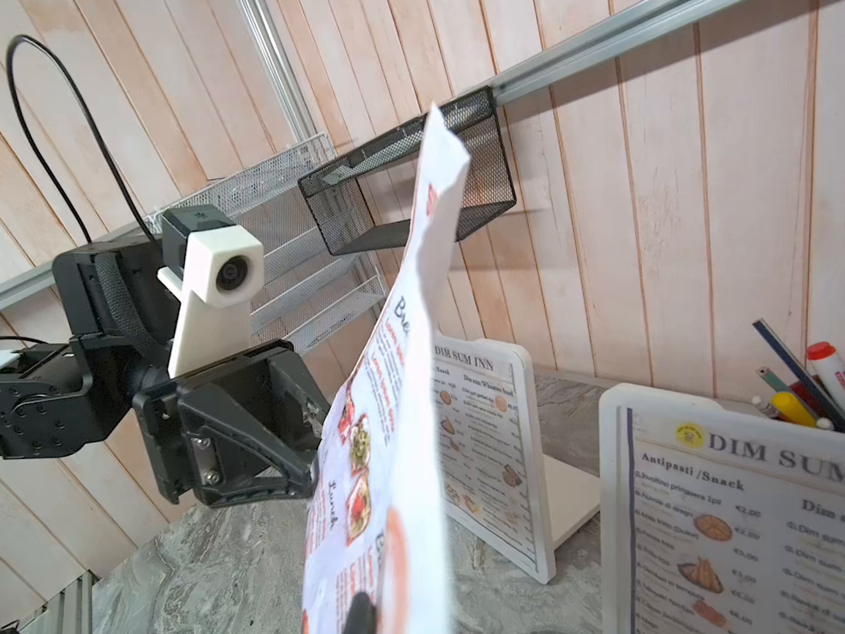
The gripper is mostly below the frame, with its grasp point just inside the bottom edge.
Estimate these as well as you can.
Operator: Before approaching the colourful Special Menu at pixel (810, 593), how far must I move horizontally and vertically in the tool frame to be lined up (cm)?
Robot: right: 20.6 centimeters and down: 9.3 centimeters
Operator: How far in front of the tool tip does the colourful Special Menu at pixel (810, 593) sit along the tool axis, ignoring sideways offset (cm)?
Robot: around 7.8 centimeters
